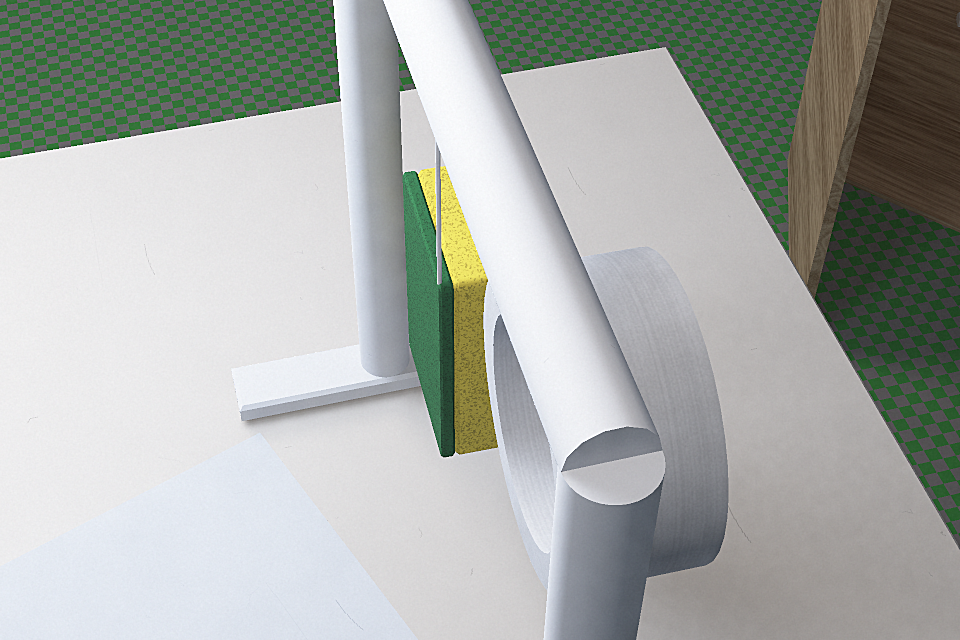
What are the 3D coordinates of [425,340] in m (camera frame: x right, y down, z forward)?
(-0.023, 0.009, 0.631)

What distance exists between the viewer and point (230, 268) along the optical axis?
852mm

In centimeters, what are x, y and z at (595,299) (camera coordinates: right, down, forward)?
(3.0, -0.5, 39.0)

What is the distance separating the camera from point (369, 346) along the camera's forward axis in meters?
0.767

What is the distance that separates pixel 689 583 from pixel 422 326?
193mm

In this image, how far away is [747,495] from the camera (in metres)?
0.748

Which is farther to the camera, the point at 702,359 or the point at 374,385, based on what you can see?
the point at 374,385

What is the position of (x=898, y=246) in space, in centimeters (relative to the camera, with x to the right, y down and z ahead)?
(61.6, -10.8, 219.2)

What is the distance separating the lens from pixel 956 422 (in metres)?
1.970

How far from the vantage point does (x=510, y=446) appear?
50.3 cm

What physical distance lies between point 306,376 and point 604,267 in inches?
14.16

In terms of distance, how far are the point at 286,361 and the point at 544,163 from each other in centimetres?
22.4

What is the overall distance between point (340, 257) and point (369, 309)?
12.0cm

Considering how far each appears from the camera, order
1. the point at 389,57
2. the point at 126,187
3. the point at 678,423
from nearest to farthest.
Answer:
1. the point at 678,423
2. the point at 389,57
3. the point at 126,187

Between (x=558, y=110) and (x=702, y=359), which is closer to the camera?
(x=702, y=359)

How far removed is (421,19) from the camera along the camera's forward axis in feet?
1.528

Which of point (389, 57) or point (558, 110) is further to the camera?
point (558, 110)

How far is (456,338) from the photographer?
59.1cm

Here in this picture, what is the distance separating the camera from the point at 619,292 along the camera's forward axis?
43.7 cm

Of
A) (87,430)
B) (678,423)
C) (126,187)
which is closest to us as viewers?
(678,423)

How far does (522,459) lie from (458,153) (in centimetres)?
12.2

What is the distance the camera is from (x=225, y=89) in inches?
95.26

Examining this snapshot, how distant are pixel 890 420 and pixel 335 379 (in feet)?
4.415
